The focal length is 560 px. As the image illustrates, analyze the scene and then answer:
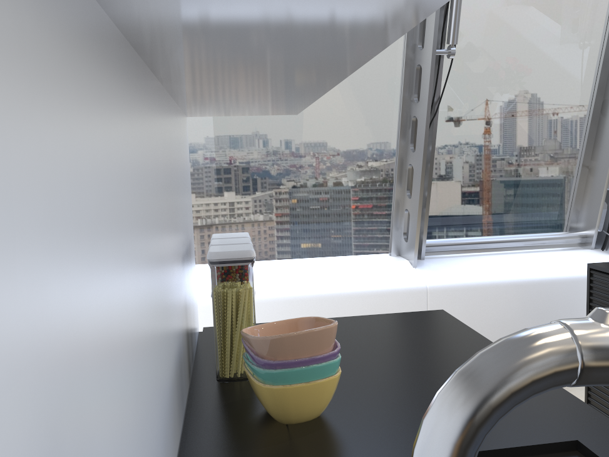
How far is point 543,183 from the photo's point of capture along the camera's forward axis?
3703mm

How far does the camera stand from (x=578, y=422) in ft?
3.46

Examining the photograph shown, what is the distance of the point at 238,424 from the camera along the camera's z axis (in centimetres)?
110

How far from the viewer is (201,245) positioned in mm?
3535

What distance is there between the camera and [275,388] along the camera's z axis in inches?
40.7

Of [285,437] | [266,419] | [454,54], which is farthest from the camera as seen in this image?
[454,54]

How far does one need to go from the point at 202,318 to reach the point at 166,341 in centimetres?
223

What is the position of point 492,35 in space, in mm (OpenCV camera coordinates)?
(1116, -1144, 3277)

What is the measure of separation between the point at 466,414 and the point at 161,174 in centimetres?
80

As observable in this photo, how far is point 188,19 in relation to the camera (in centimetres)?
59

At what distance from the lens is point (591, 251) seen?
3687mm

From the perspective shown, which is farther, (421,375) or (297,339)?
(421,375)

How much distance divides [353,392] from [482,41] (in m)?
2.70

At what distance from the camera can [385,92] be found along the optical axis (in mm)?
3319

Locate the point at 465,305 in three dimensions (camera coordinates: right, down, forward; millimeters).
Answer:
(959, 457, 3304)

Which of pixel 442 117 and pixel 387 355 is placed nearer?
pixel 387 355

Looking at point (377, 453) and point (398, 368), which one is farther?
point (398, 368)

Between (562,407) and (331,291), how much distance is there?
2.11m

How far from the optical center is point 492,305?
10.9ft

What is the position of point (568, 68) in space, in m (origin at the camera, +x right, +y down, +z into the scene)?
(1.64, -0.99, 3.42)

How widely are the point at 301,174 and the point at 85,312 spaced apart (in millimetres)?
3047

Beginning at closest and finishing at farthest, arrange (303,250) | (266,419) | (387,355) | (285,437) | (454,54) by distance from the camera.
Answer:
1. (285,437)
2. (266,419)
3. (387,355)
4. (454,54)
5. (303,250)

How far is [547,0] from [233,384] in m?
3.03
